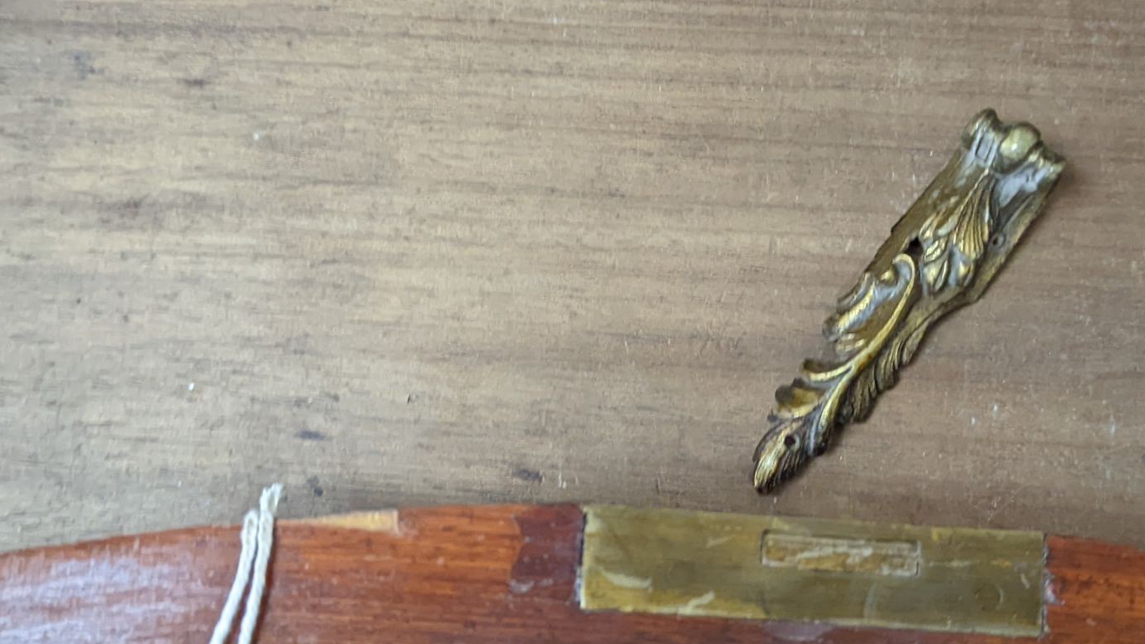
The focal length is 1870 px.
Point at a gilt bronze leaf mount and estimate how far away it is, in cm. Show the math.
Position in the image: (914, 286)
Opposite edges: (755, 485), (1034, 132)
Size in the image = sqrt((1034 - 755)^2 + (485 - 132)^2) = 450 px
True size ≈ 8.1 cm
Depth = focal length * true size / size in the image = 1870 * 8.1 / 450 = 33.7 cm
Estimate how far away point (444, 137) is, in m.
0.345
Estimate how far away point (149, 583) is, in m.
0.272
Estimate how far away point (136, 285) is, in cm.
34.2
